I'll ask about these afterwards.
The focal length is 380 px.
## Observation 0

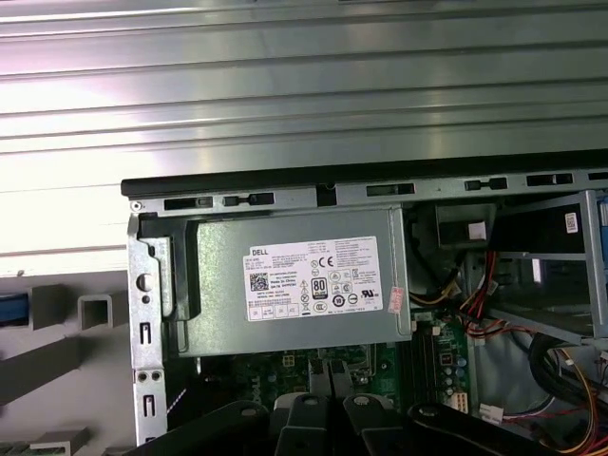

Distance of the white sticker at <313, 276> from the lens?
21.5 cm

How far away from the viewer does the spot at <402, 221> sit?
21.8 cm

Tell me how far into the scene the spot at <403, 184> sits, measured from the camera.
20.9 cm

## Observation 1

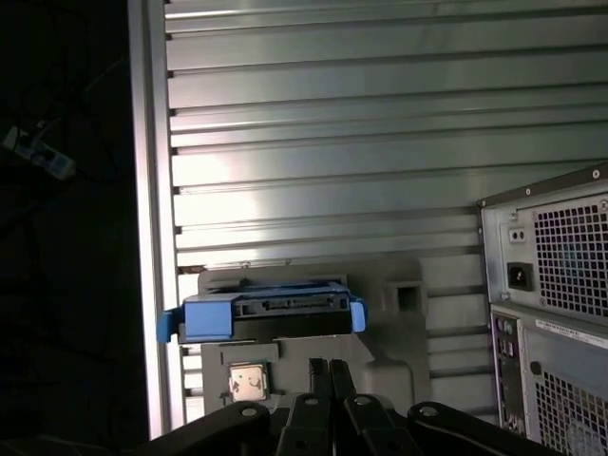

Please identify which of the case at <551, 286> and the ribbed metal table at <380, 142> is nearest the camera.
the case

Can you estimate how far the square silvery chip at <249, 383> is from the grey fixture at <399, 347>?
14.7 cm

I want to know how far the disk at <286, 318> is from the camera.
21.5 cm

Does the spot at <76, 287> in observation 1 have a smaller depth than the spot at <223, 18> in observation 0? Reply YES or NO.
NO

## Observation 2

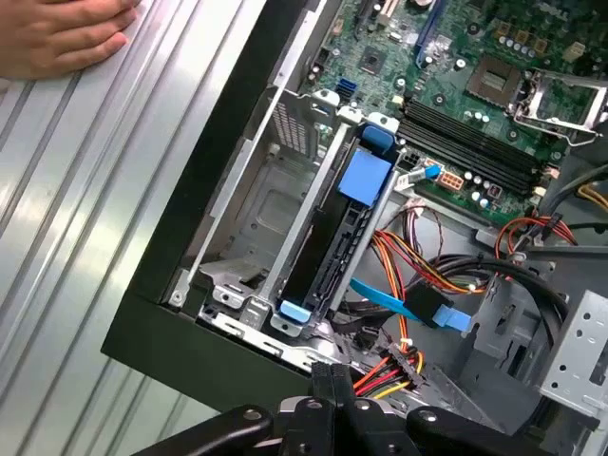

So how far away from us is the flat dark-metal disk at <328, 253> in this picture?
21.0 cm

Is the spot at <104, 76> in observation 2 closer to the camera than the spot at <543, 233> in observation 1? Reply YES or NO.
NO

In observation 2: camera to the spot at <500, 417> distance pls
27.0 cm

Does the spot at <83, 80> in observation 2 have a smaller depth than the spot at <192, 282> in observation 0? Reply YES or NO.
NO

